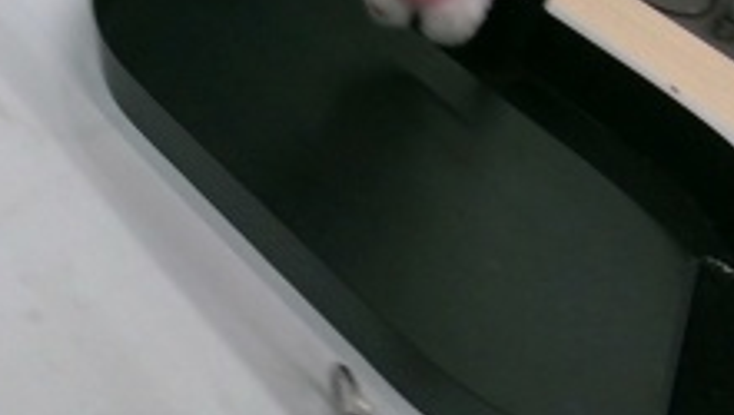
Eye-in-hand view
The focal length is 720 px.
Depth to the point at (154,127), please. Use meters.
0.263 m

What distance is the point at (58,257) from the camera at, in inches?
9.4 in

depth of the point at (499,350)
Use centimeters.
25.3 cm

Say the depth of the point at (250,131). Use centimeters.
28.6 cm

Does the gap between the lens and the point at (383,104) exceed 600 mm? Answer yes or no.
No

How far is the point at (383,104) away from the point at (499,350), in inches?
4.5 in

